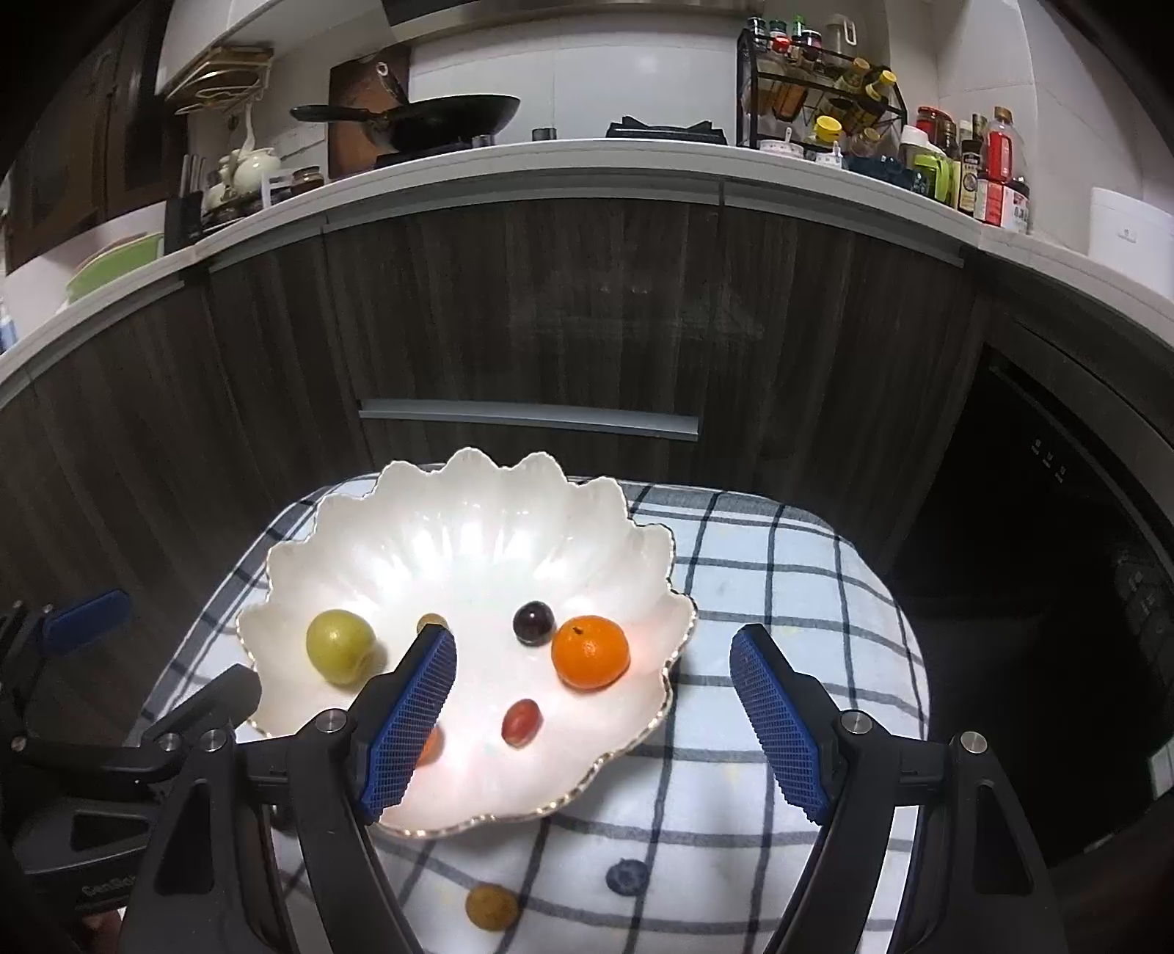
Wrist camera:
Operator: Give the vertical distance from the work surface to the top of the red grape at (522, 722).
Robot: 2.3 cm
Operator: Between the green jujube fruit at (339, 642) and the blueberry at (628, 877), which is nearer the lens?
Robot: The blueberry
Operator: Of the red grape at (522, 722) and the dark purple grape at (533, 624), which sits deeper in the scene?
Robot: The dark purple grape
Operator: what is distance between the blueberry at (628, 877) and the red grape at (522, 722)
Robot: 10.6 cm
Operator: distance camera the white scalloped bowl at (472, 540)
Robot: 35.3 cm
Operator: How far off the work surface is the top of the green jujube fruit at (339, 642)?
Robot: 5.8 cm
